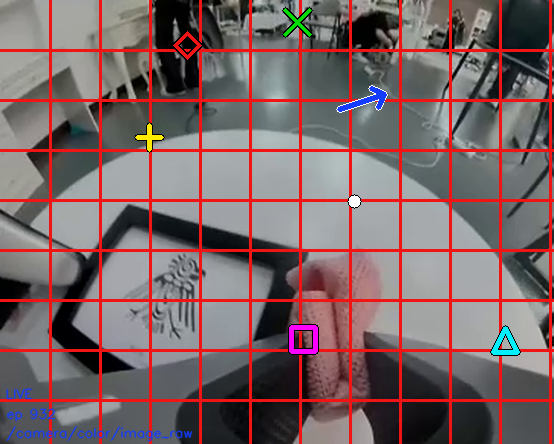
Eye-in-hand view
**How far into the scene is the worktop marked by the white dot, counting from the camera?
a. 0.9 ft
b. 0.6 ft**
b

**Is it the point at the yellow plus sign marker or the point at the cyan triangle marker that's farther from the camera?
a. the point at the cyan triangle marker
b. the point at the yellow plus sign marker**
b

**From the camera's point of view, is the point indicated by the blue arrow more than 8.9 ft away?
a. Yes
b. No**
b

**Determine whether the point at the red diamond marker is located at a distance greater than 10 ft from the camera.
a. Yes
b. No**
b

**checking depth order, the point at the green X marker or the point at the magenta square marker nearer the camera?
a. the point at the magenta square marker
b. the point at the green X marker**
a

